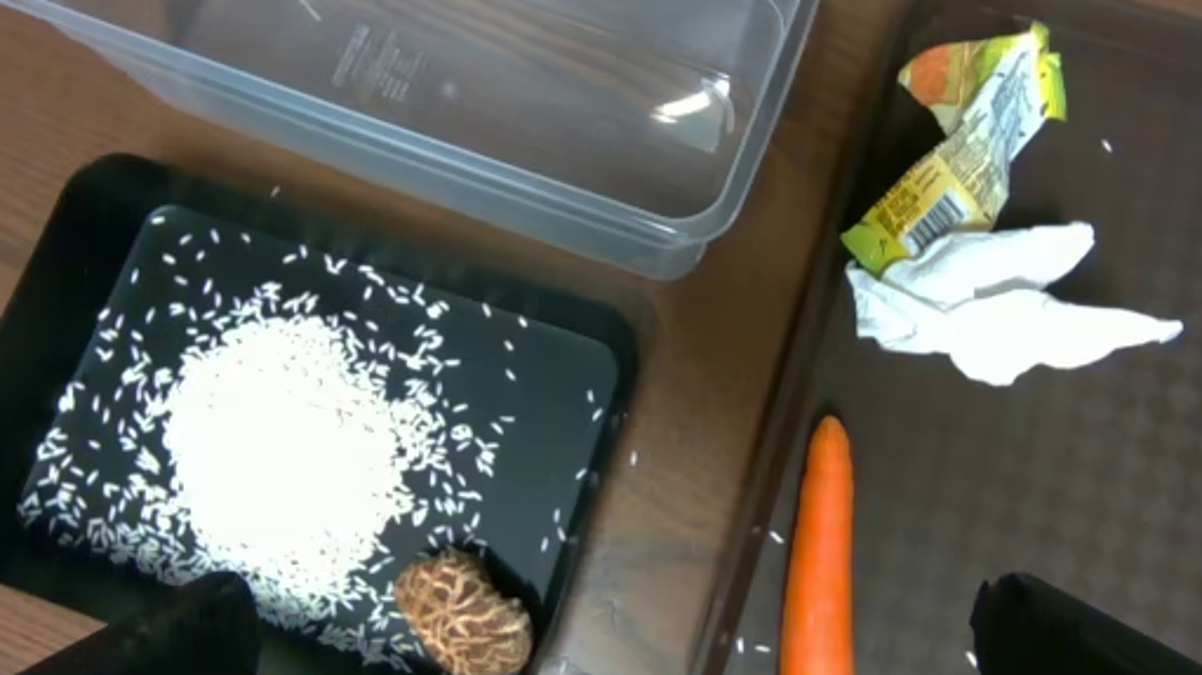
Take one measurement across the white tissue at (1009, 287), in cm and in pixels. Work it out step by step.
True size ≈ 6.0 cm
Opposite edges: (996, 233), (1029, 367)
Size in the image = sqrt((1029 - 996)^2 + (367 - 233)^2) = 138 px
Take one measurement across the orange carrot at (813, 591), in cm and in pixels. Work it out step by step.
True size ≈ 2.6 cm
Opposite edges: (786, 591), (850, 591)
Size in the image = 850 - 786 = 64 px
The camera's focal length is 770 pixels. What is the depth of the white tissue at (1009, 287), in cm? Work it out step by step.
Distance = focal length * true size / size in the image = 770 * 6.0 / 138 = 33.5 cm
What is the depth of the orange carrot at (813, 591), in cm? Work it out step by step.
Distance = focal length * true size / size in the image = 770 * 2.6 / 64 = 31.3 cm
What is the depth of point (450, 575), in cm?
31.8
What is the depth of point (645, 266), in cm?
34.8
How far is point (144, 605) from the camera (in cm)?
33.5
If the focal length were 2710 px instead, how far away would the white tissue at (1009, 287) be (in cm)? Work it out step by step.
Distance = focal length * true size / size in the image = 2710 * 6.0 / 138 = 117.8 cm
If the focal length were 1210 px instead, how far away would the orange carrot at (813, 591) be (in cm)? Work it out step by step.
Distance = focal length * true size / size in the image = 1210 * 2.6 / 64 = 49.2 cm
